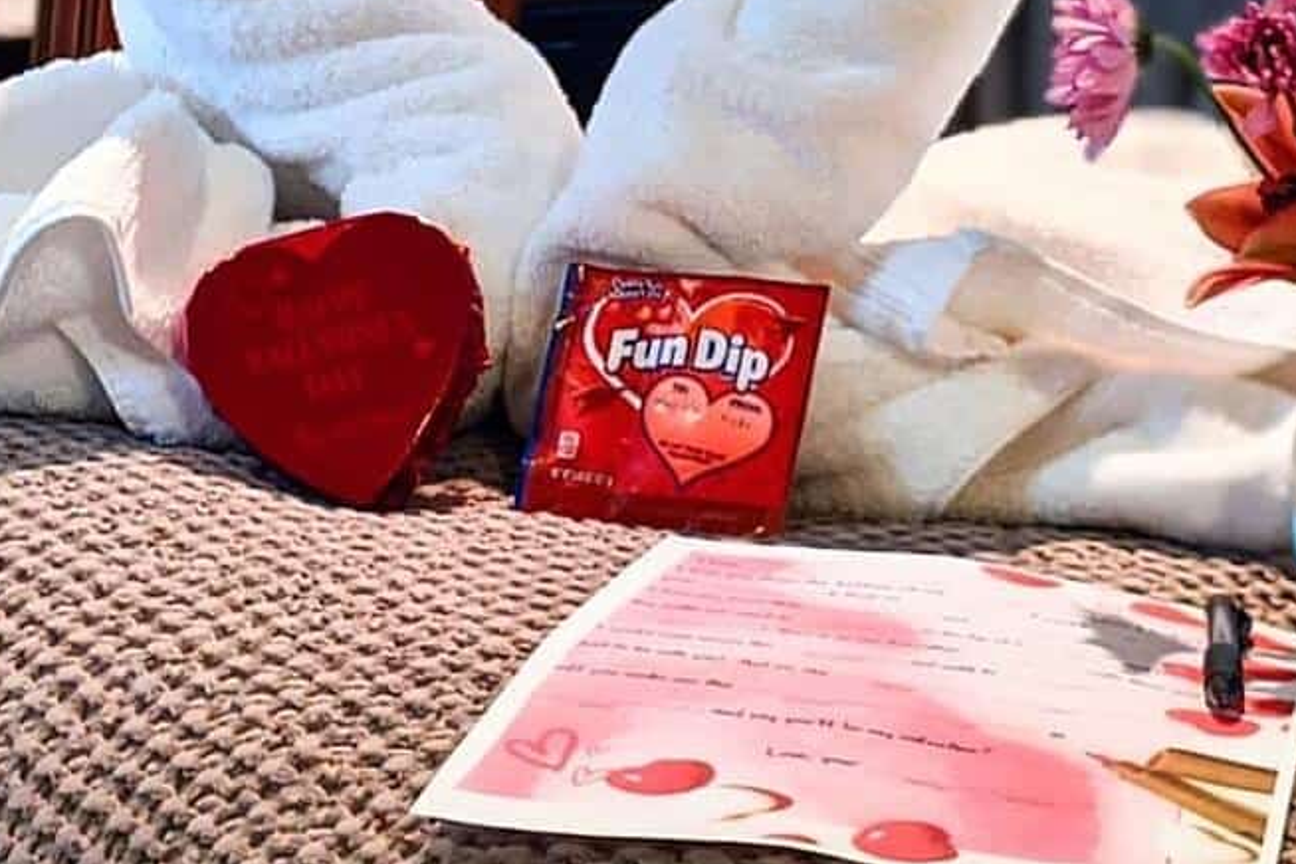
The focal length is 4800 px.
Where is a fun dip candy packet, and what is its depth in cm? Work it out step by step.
Location: (672, 401)
Edge pixels: (518, 486), (825, 324)
Size in pixels = √((825 - 518)² + (486 - 324)²) = 347 px
True size ≈ 11.9 cm
Depth = focal length × true size / size in pixels = 4800 × 11.9 / 347 = 164.6 cm
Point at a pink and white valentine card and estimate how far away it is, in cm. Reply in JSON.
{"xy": [896, 728], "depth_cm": 143.6}
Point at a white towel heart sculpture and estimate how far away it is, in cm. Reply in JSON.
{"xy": [482, 117], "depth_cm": 171.0}
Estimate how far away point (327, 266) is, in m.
1.649
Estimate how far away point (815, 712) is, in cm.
144.2
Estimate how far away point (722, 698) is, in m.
1.449
